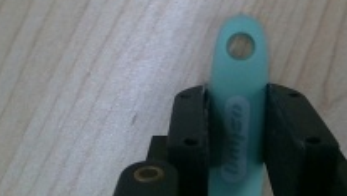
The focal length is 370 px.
- depth reading for the flat mint-green handle at pixel [237, 71]: 9.0 cm
- sensor-to-pixel [92, 59] distance: 11.3 cm
- pixel [244, 15] camera distance: 10.4 cm
- depth of pixel [114, 113]: 11.4 cm
- viewer distance to pixel [79, 116]: 11.6 cm
- estimated 3D distance, the flat mint-green handle at pixel [237, 71] to pixel [114, 113]: 4.3 cm
